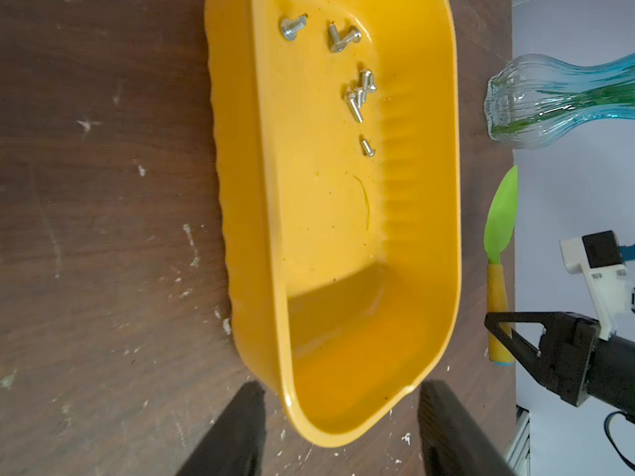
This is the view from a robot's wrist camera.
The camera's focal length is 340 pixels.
how far is the yellow storage box located at (421, 203) off the gripper centerline, left or right? Right 0.064 meters
Estimate how much forward motion is left before the fingertips draw even with the yellow storage box located at (421, 203). Approximately 0.169 meters
